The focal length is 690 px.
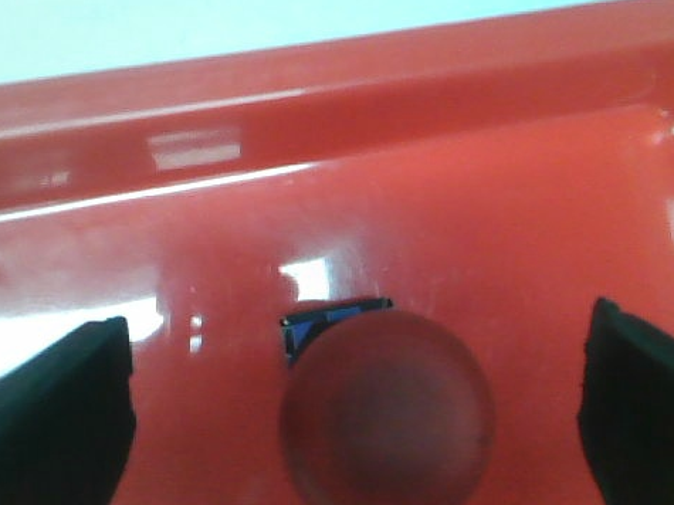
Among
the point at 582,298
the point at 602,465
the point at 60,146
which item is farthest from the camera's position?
the point at 582,298

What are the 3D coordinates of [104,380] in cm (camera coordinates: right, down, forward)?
(-3.3, 1.8, 10.3)

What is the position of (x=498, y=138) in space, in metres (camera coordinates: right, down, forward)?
(0.049, -0.035, 0.208)

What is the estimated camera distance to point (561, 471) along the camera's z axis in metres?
0.207

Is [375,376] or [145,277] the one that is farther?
[145,277]

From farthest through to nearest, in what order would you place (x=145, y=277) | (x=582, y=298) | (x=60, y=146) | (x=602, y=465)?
(x=582, y=298) → (x=145, y=277) → (x=60, y=146) → (x=602, y=465)

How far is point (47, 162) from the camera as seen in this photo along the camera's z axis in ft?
0.570

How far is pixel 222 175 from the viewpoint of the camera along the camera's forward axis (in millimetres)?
194

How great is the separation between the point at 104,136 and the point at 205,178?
3.2cm

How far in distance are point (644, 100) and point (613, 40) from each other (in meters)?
0.036

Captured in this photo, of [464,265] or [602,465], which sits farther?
[464,265]

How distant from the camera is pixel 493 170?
0.209 metres

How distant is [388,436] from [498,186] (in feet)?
0.357

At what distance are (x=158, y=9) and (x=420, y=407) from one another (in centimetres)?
13.8

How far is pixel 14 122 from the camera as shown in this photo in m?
0.162

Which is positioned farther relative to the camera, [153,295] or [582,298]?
[582,298]

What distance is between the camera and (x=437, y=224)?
0.675 feet

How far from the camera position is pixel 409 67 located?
0.175m

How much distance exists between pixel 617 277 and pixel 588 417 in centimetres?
11.6

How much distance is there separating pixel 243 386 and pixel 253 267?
3.3 cm

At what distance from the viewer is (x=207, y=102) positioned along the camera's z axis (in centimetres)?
16.8

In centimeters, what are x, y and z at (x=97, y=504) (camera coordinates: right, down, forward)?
(-3.3, 3.5, 10.2)

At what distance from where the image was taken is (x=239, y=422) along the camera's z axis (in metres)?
0.195
